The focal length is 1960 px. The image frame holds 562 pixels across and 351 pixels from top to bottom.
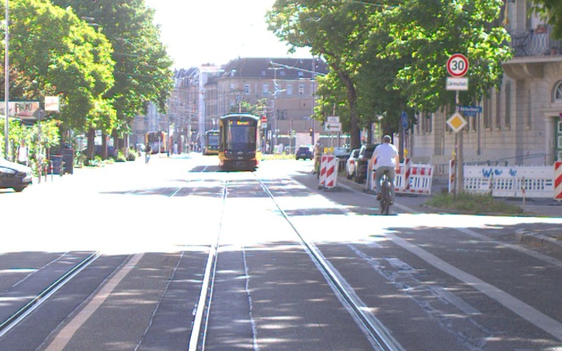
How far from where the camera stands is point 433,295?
20.5 m

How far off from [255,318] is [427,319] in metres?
1.57

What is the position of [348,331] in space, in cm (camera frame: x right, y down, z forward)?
(56, 128, 1626)

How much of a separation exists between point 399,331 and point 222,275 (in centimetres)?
712

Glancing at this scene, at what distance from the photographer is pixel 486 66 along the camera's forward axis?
51.0 m

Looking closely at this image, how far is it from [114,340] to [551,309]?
5455 mm

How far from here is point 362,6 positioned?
234ft

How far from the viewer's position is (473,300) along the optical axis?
19458 mm

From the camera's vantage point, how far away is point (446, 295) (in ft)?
67.0

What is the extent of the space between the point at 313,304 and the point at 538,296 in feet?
8.99

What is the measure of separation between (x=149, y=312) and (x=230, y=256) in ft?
32.0

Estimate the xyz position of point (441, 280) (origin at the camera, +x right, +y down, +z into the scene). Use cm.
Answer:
(182, 118, 2230)

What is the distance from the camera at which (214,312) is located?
58.7 ft

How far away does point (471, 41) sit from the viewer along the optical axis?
53123 mm

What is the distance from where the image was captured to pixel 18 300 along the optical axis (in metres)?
18.8

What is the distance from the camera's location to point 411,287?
21.4 meters

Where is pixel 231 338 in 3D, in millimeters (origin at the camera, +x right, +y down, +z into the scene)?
(-387, 1279, 15579)
